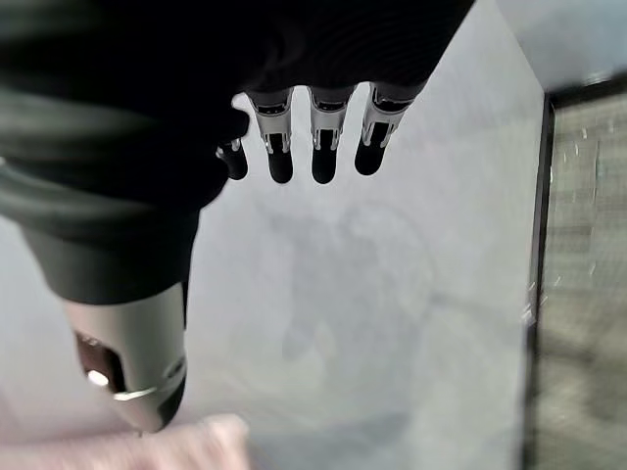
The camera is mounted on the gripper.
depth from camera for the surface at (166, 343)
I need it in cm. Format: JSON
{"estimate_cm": 8}

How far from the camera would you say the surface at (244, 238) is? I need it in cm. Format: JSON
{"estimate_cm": 26}

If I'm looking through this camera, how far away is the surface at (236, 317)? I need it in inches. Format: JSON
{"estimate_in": 10}

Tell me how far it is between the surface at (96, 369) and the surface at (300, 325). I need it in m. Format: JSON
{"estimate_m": 0.23}

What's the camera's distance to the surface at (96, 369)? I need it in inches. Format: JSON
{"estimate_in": 3}

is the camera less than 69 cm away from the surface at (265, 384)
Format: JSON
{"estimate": true}

